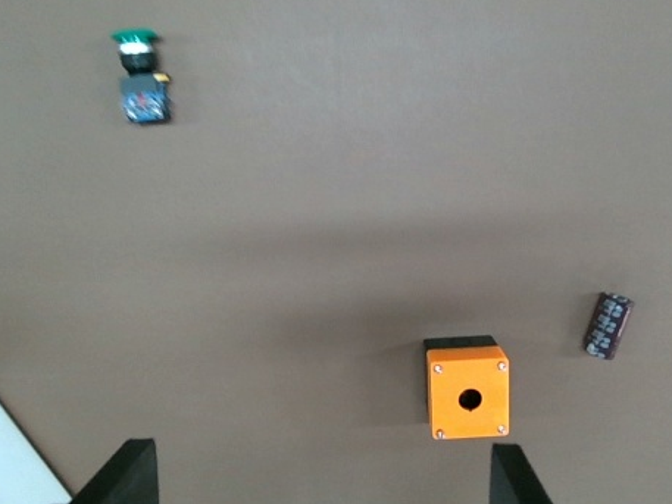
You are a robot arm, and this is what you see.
Check if pixel (x=644, y=445) is closer to camera than pixel (x=136, y=83).
nope

Check if pixel (x=430, y=78) is closer to camera than pixel (x=174, y=428).
yep

How far does pixel (x=438, y=249) lie from the point of view of this shot? Use inches. Roughly is fine.
Roughly 22 inches.

If I'm looking through this camera, how far away is pixel (x=269, y=409)? Use inches. Roughly is fine.
About 24 inches.

